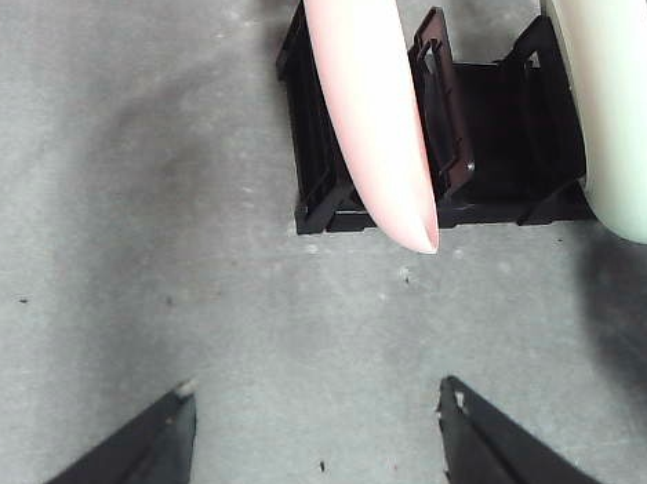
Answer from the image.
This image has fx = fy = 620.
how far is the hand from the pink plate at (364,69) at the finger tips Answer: About 15.8 centimetres
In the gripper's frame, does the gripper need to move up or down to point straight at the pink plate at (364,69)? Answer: Up
